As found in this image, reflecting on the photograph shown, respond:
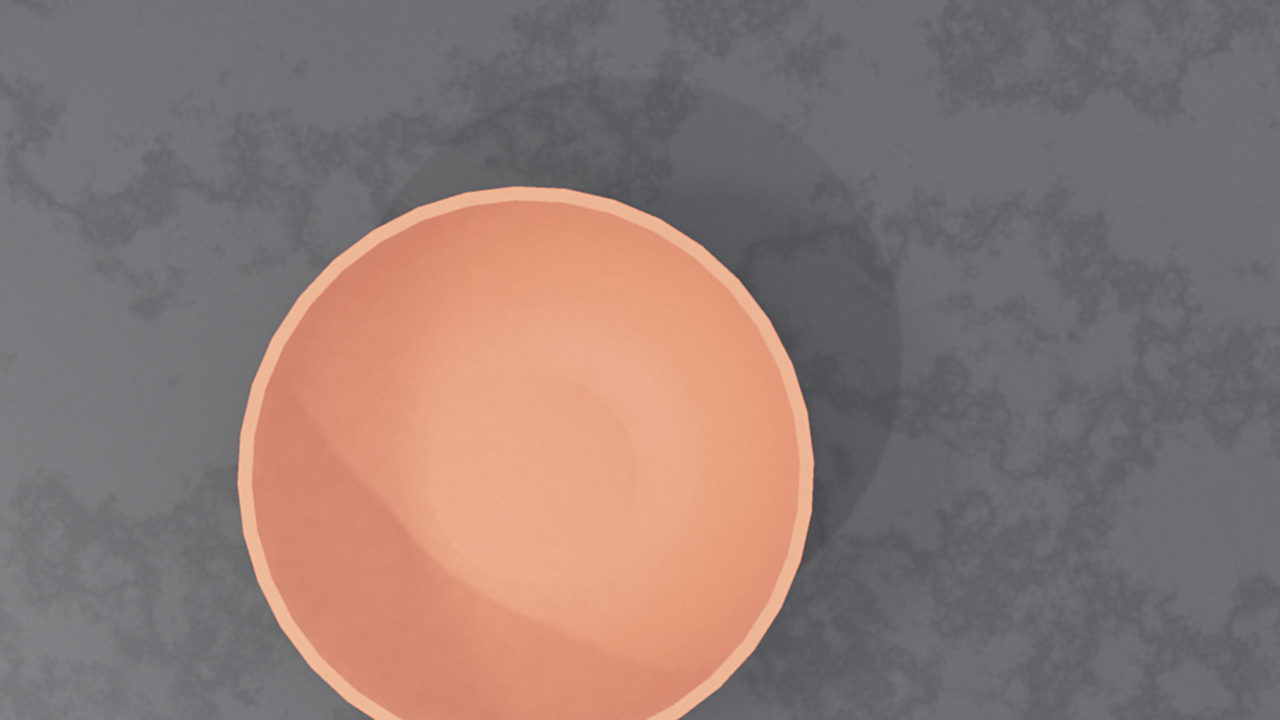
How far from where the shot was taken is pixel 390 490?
0.71m

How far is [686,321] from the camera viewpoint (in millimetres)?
697

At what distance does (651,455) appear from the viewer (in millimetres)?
711

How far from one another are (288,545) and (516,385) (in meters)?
0.07

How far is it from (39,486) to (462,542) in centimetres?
10.2

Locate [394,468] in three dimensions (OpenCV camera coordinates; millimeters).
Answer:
(-58, 26, 710)

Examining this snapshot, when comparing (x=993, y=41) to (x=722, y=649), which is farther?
(x=993, y=41)

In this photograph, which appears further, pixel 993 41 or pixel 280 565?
pixel 993 41

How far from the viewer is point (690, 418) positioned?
2.320 ft

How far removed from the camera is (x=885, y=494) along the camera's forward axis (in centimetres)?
71.5

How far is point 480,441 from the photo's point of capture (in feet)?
2.33

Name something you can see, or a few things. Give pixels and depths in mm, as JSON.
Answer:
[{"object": "bowl", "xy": [525, 465], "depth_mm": 712}]

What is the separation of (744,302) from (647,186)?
2.46 inches

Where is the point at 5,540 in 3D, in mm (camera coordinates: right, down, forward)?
(-151, 43, 714)

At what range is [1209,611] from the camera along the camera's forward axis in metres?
0.71

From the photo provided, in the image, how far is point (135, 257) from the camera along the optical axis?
2.358ft

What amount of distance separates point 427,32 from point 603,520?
125 mm
